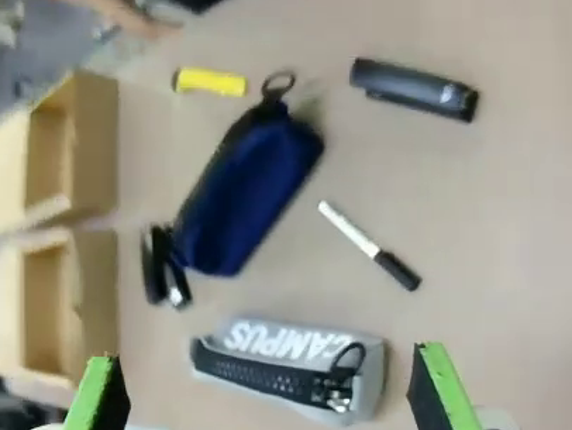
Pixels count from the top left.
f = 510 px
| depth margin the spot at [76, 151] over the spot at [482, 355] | 335 millimetres |
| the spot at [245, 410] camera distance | 571 millimetres |
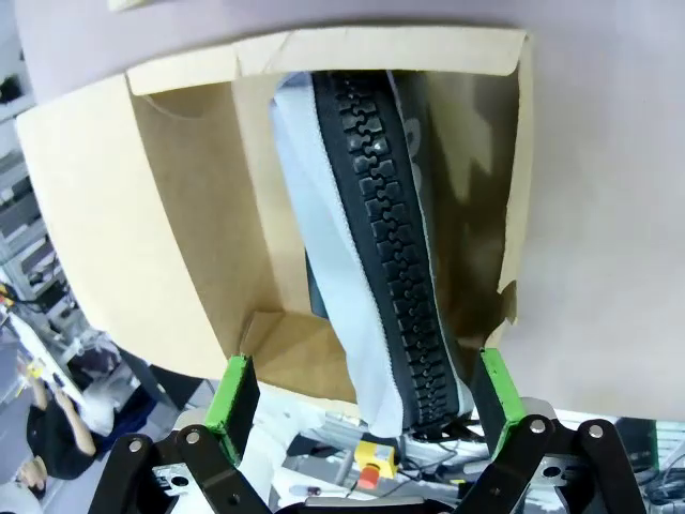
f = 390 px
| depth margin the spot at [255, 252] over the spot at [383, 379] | 127 millimetres |
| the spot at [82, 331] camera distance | 1781 millimetres |
